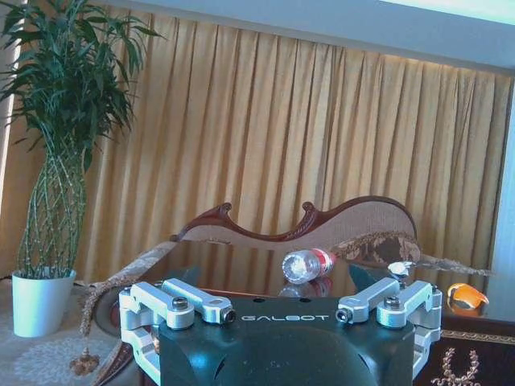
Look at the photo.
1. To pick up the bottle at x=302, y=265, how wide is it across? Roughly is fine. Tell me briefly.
Probably around 6 cm.
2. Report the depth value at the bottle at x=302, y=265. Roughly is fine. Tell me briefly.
62 cm or so.
